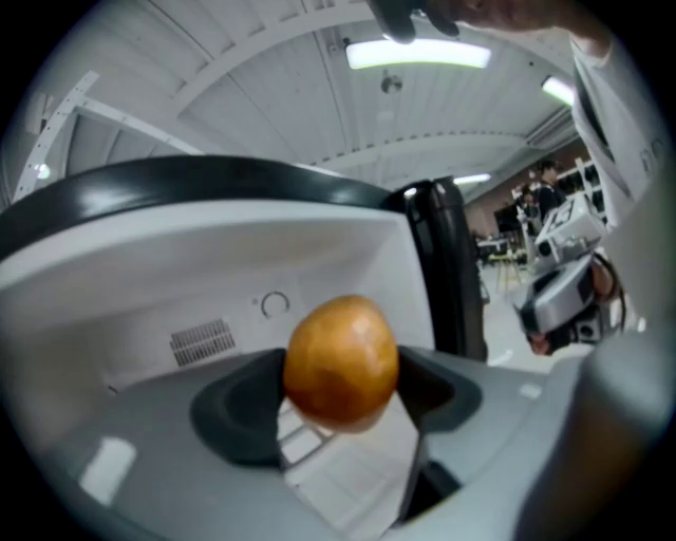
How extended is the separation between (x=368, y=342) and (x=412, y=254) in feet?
0.303

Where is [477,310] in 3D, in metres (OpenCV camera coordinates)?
(0.129, 0.037, 0.119)

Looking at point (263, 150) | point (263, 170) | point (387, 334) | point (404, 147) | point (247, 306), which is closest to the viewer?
point (263, 170)

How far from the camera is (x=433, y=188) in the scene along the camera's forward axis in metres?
0.114

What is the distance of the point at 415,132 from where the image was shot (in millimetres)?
1807

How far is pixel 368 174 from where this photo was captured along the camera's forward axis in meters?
2.901

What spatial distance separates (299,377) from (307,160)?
2674mm

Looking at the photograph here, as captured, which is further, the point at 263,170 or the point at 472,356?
the point at 472,356

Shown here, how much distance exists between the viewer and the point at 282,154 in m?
1.821

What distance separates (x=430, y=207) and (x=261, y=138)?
220.0cm

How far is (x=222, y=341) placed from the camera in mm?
183

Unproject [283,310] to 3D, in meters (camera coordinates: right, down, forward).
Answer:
(-0.092, 0.066, 0.251)

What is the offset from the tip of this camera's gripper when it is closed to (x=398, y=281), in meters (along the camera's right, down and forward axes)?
(0.046, -0.043, 0.031)

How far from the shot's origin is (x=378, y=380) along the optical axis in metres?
0.064

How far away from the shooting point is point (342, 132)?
1.683 metres

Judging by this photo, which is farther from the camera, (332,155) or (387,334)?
(332,155)

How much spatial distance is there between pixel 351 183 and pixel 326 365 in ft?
0.325

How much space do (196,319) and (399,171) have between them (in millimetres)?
3868

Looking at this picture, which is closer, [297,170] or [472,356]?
[297,170]

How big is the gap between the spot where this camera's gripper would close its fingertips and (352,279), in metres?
0.082

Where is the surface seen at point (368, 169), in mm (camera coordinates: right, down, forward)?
(541, -1913, 2708)

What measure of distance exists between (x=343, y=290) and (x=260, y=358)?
0.136 m

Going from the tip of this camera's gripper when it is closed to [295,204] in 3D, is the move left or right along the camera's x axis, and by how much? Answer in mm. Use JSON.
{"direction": "left", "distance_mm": 27}

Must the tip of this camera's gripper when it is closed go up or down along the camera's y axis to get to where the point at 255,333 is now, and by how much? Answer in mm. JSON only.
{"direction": "down", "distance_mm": 42}

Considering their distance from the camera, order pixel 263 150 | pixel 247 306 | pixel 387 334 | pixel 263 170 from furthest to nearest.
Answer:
1. pixel 263 150
2. pixel 247 306
3. pixel 387 334
4. pixel 263 170

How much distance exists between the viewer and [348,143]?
1904 mm

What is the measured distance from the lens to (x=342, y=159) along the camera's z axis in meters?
2.166
